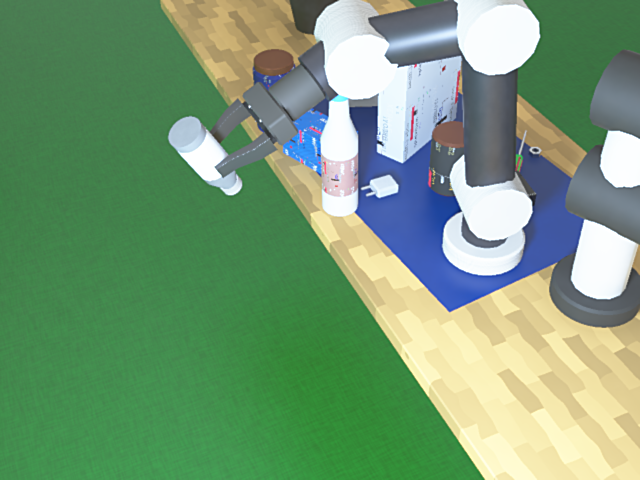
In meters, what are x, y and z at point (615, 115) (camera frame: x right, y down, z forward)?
(0.364, -0.153, 1.060)

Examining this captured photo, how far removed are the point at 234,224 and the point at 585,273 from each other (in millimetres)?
1318

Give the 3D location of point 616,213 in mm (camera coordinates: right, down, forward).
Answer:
(385, -34, 1119)

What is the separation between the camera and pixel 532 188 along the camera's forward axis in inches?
58.41

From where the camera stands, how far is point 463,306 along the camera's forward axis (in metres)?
1.28

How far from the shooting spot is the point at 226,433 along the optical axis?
1.87 meters

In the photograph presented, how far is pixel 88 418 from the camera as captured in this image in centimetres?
191.0

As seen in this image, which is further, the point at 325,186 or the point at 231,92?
the point at 231,92

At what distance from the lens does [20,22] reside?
330.1cm

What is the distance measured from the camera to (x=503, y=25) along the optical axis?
1048mm

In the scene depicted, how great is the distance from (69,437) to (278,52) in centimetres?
95.5

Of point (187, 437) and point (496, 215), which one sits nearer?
point (496, 215)

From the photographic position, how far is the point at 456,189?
130.2 cm

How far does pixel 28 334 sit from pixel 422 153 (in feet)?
3.66

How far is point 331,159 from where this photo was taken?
4.486ft

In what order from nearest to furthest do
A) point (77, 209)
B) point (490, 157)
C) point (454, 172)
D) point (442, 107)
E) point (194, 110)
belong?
point (490, 157), point (454, 172), point (442, 107), point (77, 209), point (194, 110)

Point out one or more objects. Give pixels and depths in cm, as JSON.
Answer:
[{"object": "bottle", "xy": [339, 160], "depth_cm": 136.5}, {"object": "plug", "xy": [382, 186], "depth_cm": 146.9}]

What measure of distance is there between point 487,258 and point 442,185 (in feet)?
0.65
